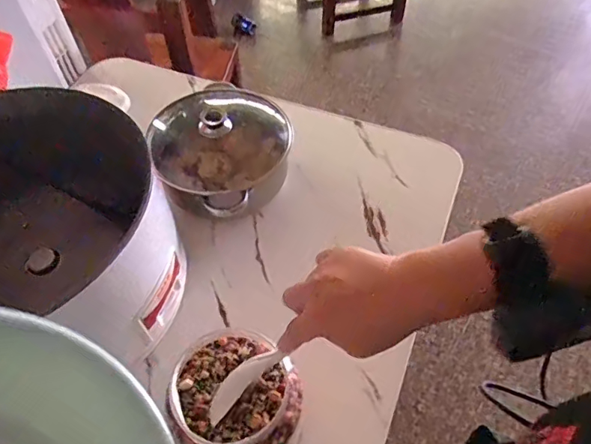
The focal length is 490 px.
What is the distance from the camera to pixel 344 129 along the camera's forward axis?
0.925 metres

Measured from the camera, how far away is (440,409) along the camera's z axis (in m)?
1.292

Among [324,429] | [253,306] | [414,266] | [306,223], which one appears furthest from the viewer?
[306,223]

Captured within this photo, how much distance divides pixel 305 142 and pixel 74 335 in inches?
22.88

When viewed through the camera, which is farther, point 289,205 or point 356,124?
point 356,124

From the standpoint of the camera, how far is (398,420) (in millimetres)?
1266

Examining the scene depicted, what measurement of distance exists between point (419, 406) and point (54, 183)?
1051 millimetres

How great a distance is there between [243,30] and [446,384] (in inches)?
70.99

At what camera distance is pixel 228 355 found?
51.3cm

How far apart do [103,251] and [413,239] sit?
466 mm

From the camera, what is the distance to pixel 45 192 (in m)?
0.672

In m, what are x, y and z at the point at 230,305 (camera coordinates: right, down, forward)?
(-0.096, 0.123, 0.718)

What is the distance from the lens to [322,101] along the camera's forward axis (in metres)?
2.308

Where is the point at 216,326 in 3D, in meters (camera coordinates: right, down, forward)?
(-0.112, 0.149, 0.700)

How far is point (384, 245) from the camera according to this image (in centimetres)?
78.3

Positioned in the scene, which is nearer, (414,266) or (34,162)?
(414,266)

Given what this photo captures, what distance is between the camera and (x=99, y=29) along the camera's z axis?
116.2cm

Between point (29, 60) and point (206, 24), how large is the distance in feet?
5.488

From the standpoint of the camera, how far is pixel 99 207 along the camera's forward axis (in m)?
0.689

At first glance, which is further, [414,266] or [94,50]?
[94,50]

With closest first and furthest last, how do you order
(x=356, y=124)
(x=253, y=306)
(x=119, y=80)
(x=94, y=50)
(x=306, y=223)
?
1. (x=253, y=306)
2. (x=306, y=223)
3. (x=356, y=124)
4. (x=119, y=80)
5. (x=94, y=50)

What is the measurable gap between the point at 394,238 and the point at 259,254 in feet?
0.715

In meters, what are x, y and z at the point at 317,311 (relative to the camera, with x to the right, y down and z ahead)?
(0.018, 0.071, 0.390)
